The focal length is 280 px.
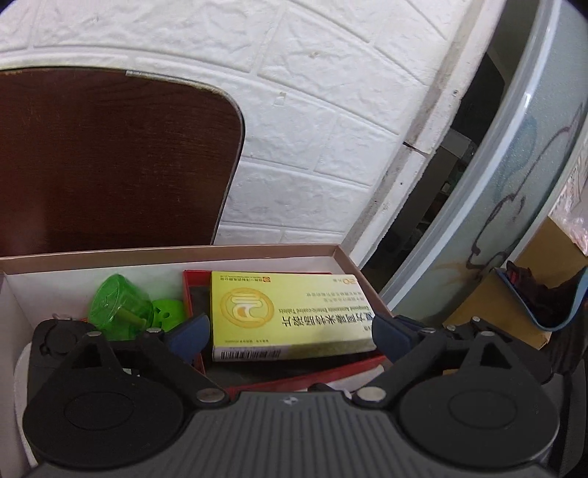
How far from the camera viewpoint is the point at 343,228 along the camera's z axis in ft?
1.201

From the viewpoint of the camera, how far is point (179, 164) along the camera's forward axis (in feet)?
0.563

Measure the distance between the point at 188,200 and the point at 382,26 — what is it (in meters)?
0.244

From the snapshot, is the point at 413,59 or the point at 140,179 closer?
the point at 140,179

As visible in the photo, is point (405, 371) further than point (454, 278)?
No

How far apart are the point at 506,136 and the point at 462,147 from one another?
1436 millimetres

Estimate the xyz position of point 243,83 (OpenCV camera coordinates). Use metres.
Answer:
(-0.038, -0.136, 0.192)

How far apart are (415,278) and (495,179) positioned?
0.848ft

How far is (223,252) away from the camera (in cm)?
20.6

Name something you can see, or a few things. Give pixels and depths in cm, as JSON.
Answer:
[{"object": "green translucent plastic sharpener", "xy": [121, 309], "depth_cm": 14.5}, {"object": "brown cardboard bin", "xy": [165, 254], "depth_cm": 17.9}, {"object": "yellow cardboard tablet box", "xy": [287, 316], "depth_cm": 16.3}]

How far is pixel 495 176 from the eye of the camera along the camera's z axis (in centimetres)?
39.9

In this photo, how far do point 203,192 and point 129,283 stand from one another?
85 millimetres

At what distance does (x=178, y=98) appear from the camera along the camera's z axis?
0.142 m

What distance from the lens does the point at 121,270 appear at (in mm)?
163

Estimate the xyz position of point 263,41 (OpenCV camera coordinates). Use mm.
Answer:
(-21, -166, 172)

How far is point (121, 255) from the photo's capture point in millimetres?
159

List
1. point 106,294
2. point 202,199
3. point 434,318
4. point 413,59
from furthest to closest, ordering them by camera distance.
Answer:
point 434,318
point 413,59
point 202,199
point 106,294

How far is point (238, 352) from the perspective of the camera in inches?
5.73
